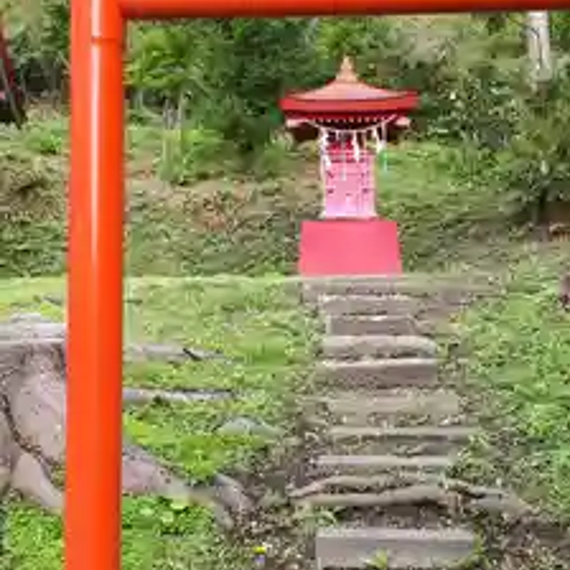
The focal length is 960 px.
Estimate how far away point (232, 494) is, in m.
4.57
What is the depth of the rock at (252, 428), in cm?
550.8
